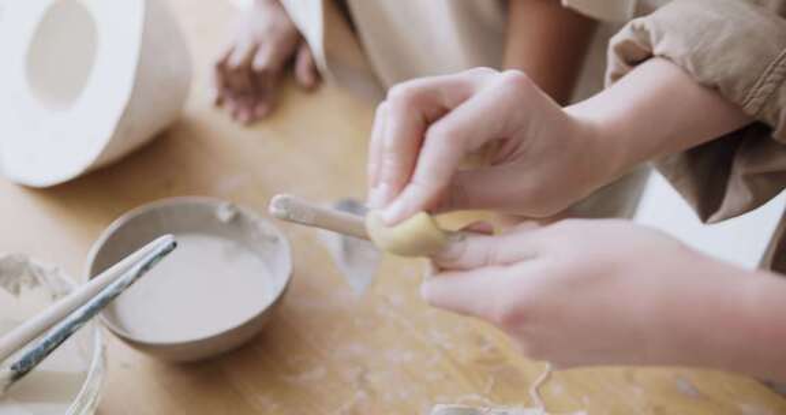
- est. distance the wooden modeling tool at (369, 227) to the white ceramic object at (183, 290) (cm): 19
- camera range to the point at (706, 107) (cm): 68
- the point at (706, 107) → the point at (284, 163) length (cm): 33
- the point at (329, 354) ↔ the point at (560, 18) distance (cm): 29
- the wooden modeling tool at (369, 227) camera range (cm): 62
